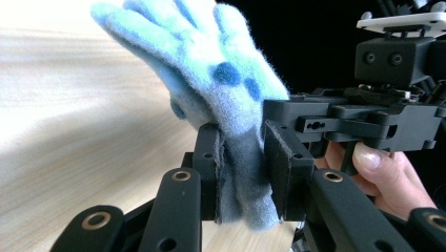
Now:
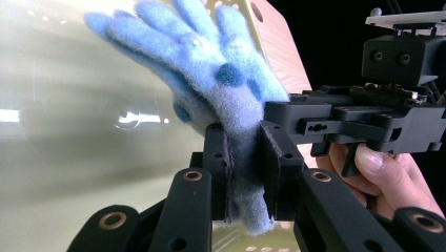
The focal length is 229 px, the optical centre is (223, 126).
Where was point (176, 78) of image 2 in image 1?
moved
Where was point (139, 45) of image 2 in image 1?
moved
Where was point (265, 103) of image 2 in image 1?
moved
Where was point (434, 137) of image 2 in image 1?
moved
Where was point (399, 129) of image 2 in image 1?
moved
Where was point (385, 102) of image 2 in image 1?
moved
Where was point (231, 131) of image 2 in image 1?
moved
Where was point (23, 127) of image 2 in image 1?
out of view
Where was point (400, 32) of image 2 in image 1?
moved
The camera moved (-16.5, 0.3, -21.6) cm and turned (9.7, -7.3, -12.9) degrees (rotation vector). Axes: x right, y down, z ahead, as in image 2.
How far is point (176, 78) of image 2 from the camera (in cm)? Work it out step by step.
Same point in image 1: it moved, so can't triangulate
Depth by eye ≈ 10.1 cm
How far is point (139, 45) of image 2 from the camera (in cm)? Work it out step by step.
Same point in image 1: it moved, so can't triangulate
Depth by eye ≈ 9.4 cm
